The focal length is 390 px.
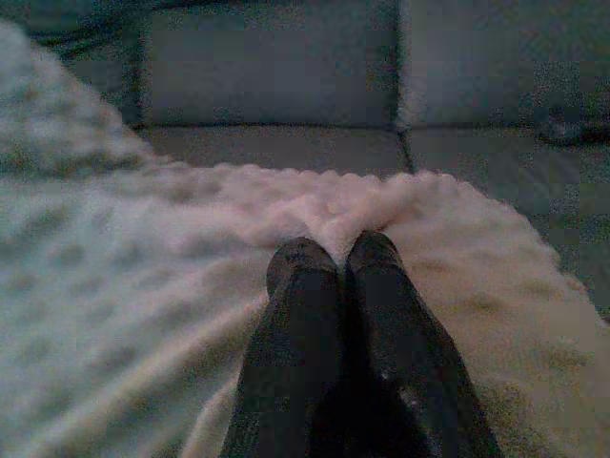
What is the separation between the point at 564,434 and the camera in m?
0.069

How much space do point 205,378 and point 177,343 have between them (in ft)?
0.041

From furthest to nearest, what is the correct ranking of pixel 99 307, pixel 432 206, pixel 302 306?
1. pixel 432 206
2. pixel 99 307
3. pixel 302 306

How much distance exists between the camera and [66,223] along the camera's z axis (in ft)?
0.412

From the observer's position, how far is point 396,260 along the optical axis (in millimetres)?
83

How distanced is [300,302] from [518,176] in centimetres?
54.0

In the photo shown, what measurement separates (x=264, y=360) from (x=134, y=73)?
2.923 feet

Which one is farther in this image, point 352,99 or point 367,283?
point 352,99

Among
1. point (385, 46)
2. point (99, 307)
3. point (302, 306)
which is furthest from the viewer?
point (385, 46)

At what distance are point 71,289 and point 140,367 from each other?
4.1cm

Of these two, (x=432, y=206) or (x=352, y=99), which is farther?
(x=352, y=99)

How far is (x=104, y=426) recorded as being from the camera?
80 mm

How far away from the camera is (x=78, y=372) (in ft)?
0.301

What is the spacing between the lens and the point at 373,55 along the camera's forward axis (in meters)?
0.744

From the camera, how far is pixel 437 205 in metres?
0.148

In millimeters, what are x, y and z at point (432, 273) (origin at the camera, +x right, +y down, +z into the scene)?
(37, 14, 113)

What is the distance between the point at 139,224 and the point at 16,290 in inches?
1.53

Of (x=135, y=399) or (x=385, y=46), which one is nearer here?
(x=135, y=399)

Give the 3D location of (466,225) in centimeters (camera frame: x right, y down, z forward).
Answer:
(5.9, 0.0, 14.0)

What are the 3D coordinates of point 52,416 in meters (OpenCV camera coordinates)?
(-0.056, 0.042, 0.084)

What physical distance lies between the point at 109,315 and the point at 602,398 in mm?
116

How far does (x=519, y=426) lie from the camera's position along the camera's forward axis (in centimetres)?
6.9

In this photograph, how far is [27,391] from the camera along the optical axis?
9.0cm
